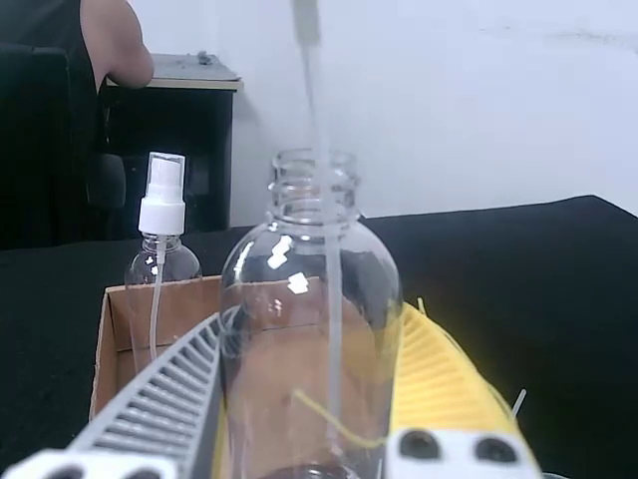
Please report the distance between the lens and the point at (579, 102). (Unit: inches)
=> About 27.6 inches
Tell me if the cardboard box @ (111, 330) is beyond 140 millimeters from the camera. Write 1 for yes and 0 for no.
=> 1
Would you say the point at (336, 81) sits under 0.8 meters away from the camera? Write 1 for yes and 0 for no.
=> 0
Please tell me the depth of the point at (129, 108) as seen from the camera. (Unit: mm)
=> About 1624 millimeters
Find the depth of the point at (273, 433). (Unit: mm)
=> About 104 millimeters
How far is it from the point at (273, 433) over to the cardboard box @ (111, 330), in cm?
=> About 24.2 centimeters
